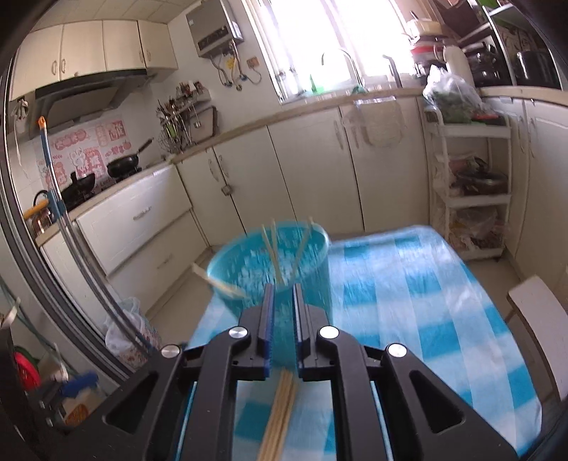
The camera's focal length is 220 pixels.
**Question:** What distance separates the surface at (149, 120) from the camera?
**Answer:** 157.9 cm

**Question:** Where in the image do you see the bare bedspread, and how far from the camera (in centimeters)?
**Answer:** I can't find the bare bedspread in this picture.

